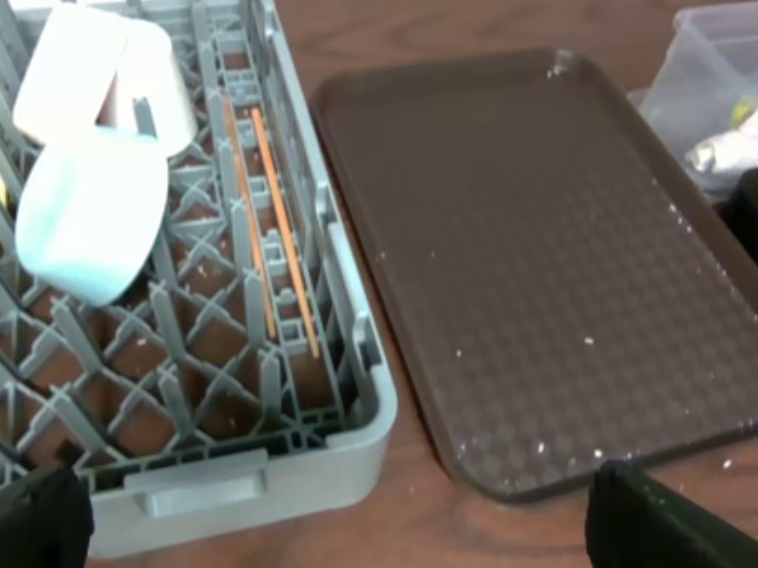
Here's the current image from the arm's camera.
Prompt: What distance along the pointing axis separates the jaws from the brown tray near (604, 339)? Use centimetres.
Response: 30.4 centimetres

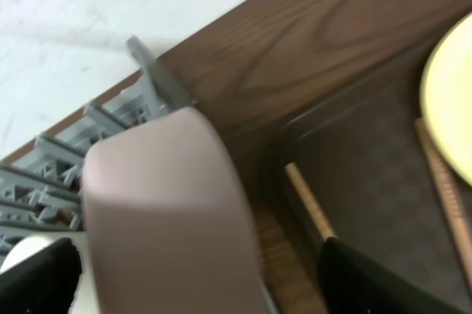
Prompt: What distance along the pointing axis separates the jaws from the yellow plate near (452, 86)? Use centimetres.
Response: 14.0 centimetres

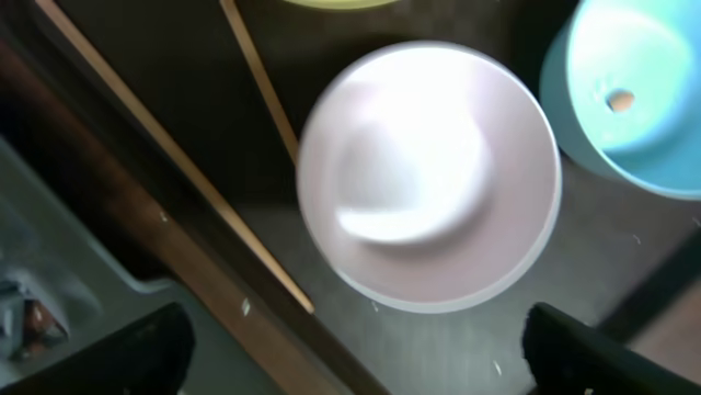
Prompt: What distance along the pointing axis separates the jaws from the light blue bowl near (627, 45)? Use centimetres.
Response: 15.0 centimetres

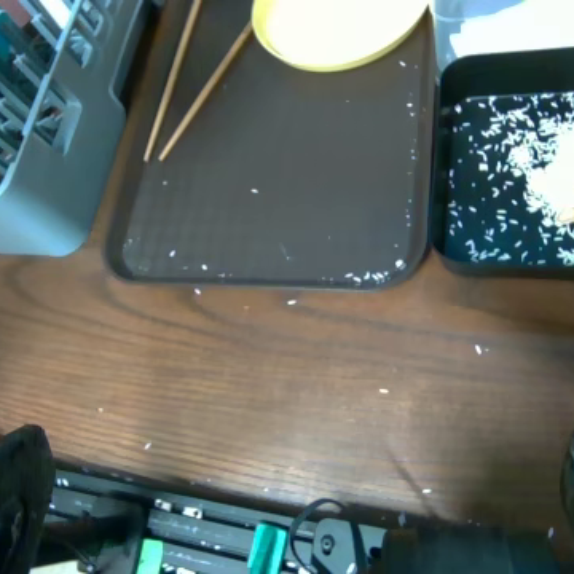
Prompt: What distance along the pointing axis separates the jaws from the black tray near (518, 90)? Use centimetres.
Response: 38.9 centimetres

